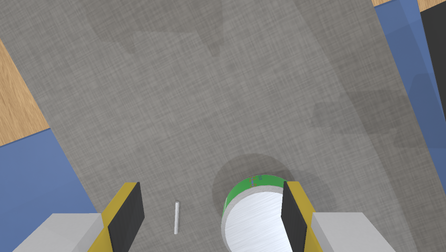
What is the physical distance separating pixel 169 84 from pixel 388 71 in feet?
0.671

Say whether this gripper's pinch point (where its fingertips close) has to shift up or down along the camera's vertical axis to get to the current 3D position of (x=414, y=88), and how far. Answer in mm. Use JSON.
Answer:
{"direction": "up", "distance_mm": 68}

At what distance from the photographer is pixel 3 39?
0.232m

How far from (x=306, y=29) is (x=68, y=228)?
0.722ft

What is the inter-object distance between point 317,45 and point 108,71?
204 mm

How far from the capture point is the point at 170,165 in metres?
0.237

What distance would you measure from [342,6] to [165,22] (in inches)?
6.40

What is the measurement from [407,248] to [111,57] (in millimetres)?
355

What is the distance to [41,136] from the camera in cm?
24.5

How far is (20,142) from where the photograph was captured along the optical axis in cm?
24.8

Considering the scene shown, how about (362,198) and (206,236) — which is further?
(206,236)

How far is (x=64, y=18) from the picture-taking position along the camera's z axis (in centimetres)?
22.4

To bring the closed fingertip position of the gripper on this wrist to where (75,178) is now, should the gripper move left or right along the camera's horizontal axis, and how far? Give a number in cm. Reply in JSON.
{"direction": "left", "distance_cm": 15.7}

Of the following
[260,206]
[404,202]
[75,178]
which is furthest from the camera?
[75,178]

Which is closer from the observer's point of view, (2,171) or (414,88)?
(414,88)

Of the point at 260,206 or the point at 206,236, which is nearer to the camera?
the point at 260,206

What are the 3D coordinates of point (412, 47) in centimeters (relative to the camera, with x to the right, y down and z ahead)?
(16.9, -7.0, 20.1)

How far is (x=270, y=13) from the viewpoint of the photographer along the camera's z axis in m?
0.207

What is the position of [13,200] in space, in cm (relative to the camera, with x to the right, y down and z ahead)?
(-24.2, 8.6, 26.0)

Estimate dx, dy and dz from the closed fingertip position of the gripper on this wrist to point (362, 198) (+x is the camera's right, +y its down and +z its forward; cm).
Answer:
(14.4, 3.8, 12.0)

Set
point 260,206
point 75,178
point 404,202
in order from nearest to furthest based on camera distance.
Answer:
1. point 260,206
2. point 404,202
3. point 75,178

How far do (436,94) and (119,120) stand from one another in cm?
30.3

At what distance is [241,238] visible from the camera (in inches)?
8.03

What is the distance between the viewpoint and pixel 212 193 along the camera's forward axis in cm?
23.7

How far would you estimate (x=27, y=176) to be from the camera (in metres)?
0.254

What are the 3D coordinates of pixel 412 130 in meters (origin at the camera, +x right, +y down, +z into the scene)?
(0.177, 0.004, 0.211)

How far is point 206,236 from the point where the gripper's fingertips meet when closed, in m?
0.166
